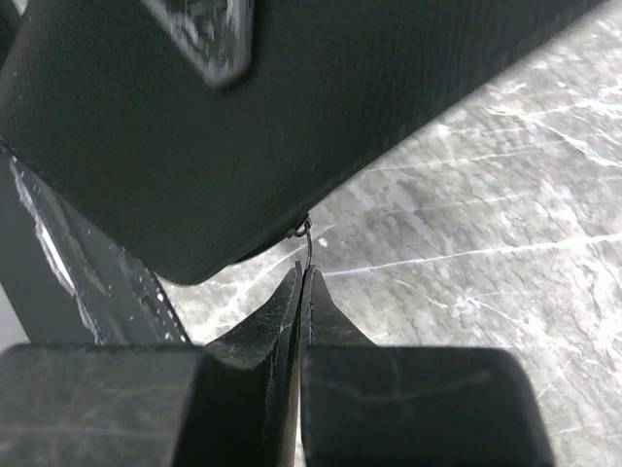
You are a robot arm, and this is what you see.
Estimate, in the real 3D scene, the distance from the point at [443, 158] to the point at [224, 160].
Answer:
approximately 9.0 inches
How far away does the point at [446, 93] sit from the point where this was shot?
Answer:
approximately 3.9 inches
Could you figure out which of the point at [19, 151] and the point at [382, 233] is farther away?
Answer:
the point at [382, 233]
